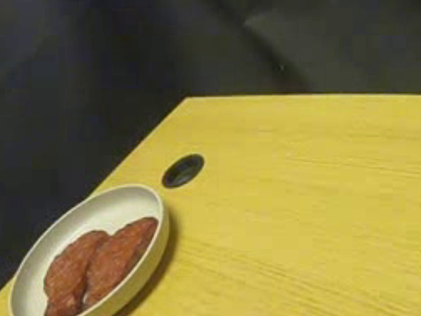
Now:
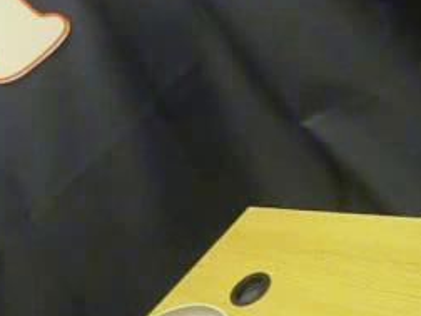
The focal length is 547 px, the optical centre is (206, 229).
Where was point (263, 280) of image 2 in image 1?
[196, 161]
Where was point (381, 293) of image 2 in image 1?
[318, 168]
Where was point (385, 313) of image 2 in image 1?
[322, 186]
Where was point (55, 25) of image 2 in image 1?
out of view
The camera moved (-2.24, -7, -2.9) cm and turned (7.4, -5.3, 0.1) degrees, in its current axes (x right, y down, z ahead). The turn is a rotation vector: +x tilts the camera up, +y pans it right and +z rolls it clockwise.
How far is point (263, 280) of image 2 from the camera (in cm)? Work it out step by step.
Match in image 1: (196, 161)
Lens distortion: too large to triangulate
Estimated depth ≈ 63.8 cm
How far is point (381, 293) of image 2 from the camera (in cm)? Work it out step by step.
Match in image 1: (318, 168)
Lens distortion: too large to triangulate
Estimated depth ≈ 49.4 cm
